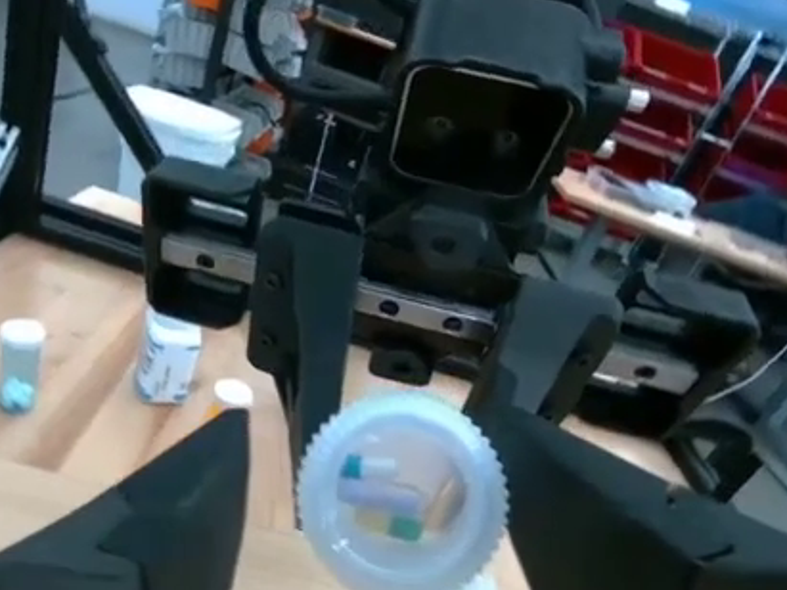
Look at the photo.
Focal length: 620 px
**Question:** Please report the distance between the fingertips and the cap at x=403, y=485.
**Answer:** 1.6 cm

